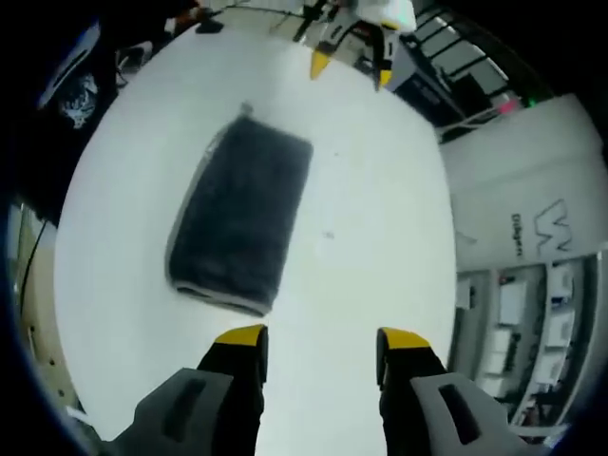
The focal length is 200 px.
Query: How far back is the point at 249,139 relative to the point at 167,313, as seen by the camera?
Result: 87 mm.
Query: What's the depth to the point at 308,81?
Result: 468 mm.
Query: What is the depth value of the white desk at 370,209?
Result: 477 mm.
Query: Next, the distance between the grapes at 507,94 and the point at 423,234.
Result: No grapes visible.
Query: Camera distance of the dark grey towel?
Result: 306 mm.
